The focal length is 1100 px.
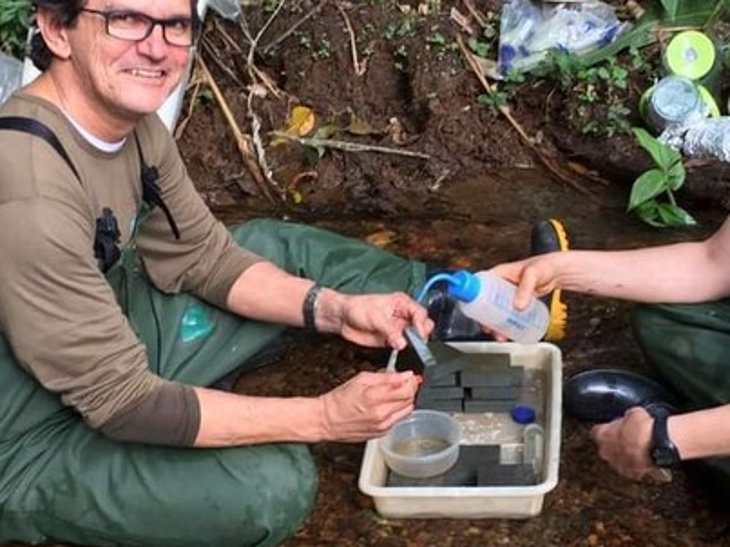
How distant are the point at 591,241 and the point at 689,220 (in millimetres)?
357

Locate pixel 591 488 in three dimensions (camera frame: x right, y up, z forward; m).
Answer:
(0.53, -0.50, 2.53)

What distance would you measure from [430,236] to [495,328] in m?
1.13

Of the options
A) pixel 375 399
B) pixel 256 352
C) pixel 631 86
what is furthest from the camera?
pixel 631 86

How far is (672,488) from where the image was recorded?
8.20 feet

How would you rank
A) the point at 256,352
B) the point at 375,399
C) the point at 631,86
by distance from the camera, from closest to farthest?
the point at 375,399, the point at 256,352, the point at 631,86

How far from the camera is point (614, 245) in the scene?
3680 mm

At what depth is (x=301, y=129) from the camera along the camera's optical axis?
4.31m

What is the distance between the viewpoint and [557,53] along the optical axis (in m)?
4.19

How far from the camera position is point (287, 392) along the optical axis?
9.95 ft

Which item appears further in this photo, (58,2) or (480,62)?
(480,62)

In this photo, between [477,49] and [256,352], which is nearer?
[256,352]

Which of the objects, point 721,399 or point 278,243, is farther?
point 278,243

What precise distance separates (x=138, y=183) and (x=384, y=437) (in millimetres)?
808

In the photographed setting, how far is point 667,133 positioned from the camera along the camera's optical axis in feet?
13.1

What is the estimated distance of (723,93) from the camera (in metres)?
4.14

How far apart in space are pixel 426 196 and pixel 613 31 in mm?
1024

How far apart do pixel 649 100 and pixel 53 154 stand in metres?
2.52

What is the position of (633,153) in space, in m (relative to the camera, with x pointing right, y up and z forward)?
(1.00, 0.45, 4.00)

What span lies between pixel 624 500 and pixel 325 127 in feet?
7.41

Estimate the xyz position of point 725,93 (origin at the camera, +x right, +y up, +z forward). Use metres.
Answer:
(1.40, 0.70, 4.14)

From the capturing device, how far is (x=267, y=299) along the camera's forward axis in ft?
9.33

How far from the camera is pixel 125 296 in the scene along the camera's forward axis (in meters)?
2.73
